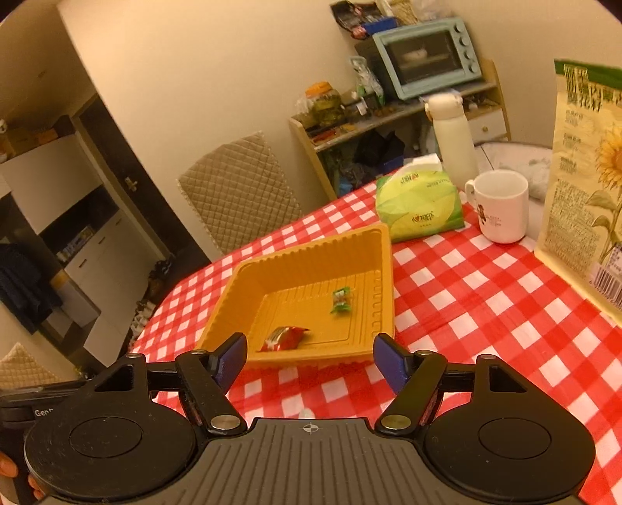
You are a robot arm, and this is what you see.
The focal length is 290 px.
Camera-wise, the point at (92, 307) or the point at (121, 218), which is closer?
The point at (92, 307)
For this image, is the point at (428, 148) less than 0.6 m away from the camera? Answer yes or no.
No
What depth would a depth sensor at the camera report for the point at (353, 87), in metres?
Approximately 1.171 m
From the camera's point of view, how much farther is the point at (377, 171) than the point at (325, 375), in metres?
Approximately 0.896 m
Say the depth of the point at (459, 60). Report lengths in metres.
Approximately 0.867 m
Give the 3D distance separating the point at (353, 87) and the point at (325, 375). Report lengths in metres.
Approximately 1.307 m
